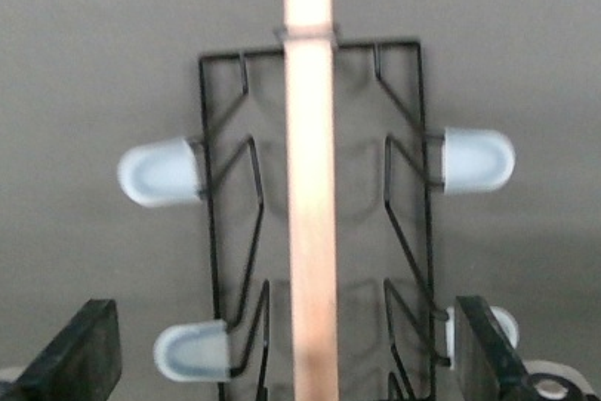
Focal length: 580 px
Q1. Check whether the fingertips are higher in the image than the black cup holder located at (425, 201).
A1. No.

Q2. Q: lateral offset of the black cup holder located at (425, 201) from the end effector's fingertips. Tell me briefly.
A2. Best guess: 7.1 cm to the right.

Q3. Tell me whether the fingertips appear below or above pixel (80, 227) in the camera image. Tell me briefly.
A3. In the camera image, the fingertips are below pixel (80, 227).

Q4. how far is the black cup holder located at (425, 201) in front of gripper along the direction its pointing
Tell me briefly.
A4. Looks like 18.5 cm.

